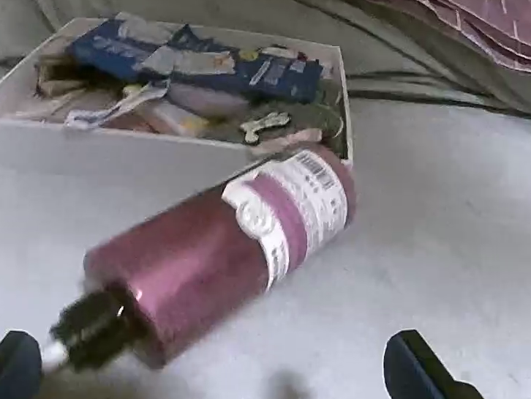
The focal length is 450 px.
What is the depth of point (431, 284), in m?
0.214
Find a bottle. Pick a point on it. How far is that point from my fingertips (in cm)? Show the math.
Where the fingertips would meet: pixel (215, 336), depth ≈ 12.9 cm
Bottle: pixel (216, 243), depth ≈ 17.3 cm
Ahead = object depth − fingertip depth = 17.3 − 12.9 = 4.4 cm
Right of the fingertips ≈ 0.1 cm
Down from the fingertips ≈ -2.5 cm
Total distance = √(ahead² + right² + down²) = √(4.4² + 0.1² + (-2.5)²) = 5.1 cm
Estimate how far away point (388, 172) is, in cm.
30.5
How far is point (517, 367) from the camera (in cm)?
16.7
